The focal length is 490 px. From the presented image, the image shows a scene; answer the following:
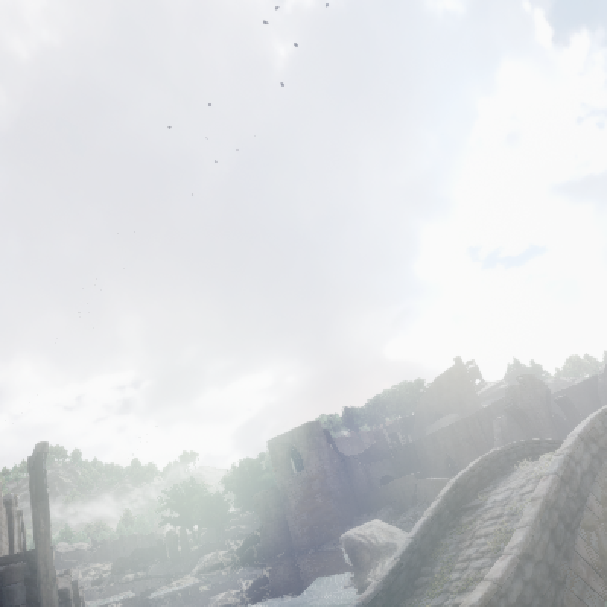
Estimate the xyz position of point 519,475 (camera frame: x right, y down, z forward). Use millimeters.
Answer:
(5770, 4622, 12238)

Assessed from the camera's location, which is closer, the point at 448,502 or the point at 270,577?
the point at 448,502

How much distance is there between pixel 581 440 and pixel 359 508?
40495 mm

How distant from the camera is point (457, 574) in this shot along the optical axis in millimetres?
9534

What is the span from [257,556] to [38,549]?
47.0 meters

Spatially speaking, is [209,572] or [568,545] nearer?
[568,545]

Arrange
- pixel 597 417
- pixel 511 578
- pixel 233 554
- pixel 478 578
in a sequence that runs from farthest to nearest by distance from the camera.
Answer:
pixel 233 554
pixel 597 417
pixel 478 578
pixel 511 578

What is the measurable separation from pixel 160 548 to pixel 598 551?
3052 inches

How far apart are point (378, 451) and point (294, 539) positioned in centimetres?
1414

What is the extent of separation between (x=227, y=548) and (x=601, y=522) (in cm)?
5945

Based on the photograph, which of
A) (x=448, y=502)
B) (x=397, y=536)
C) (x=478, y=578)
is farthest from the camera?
(x=397, y=536)

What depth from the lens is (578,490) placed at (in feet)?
29.9

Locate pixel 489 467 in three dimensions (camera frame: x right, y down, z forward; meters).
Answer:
(5.40, 4.82, 13.39)

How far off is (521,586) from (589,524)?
2.38 meters

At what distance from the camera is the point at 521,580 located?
7.40 metres

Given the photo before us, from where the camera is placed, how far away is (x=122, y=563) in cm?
7513

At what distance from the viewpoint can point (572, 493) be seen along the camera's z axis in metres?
8.99

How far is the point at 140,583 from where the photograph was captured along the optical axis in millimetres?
68365

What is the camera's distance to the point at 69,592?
737 inches

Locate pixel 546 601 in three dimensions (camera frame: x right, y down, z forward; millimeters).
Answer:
(4065, 4983, 7399)

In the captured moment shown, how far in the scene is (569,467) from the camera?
368 inches

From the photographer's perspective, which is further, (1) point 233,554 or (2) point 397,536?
(1) point 233,554

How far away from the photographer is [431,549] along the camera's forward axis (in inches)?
440
